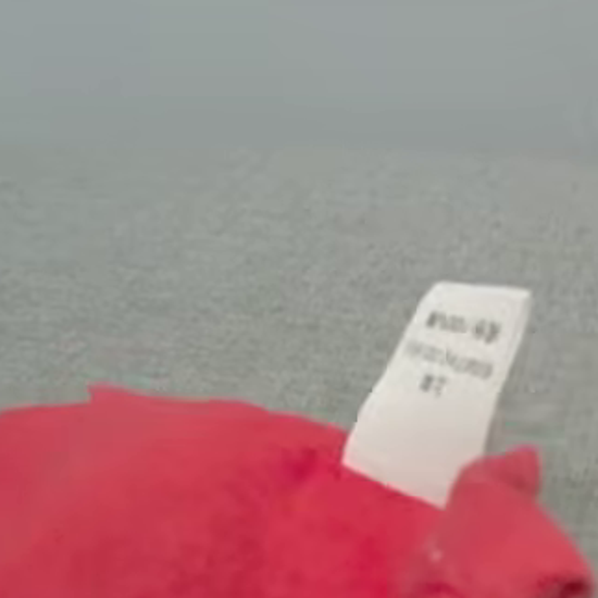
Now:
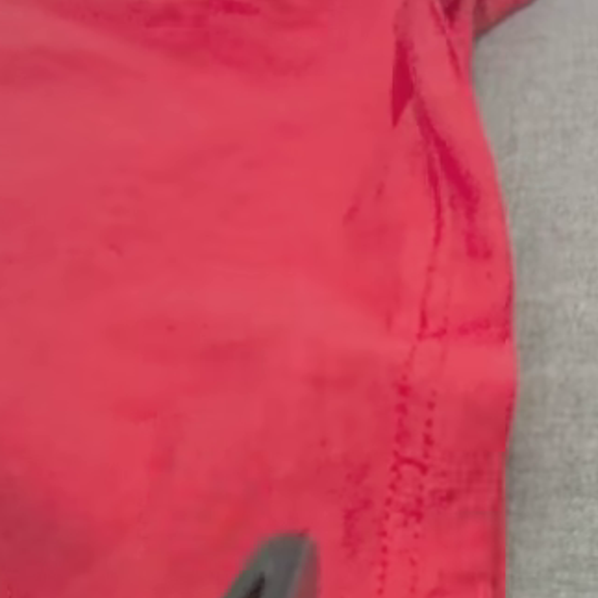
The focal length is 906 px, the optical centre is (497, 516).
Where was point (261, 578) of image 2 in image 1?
moved
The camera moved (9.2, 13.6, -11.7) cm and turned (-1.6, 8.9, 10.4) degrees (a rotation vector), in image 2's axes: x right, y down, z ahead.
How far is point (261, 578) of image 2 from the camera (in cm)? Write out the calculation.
Same point in image 1: it moved, so can't triangulate
Depth by eye ≈ 9.6 cm
